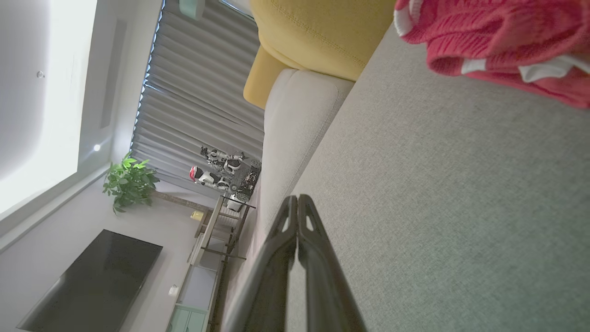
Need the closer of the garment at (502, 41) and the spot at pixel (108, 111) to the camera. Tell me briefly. Should be the garment at (502, 41).
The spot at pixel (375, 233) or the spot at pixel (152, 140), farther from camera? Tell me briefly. The spot at pixel (152, 140).
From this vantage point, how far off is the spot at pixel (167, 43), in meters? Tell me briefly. Close to 3.18 meters.
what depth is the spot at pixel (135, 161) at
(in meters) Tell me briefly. About 3.31 meters.
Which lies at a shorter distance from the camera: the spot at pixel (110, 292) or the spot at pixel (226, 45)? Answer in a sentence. That's the spot at pixel (110, 292).
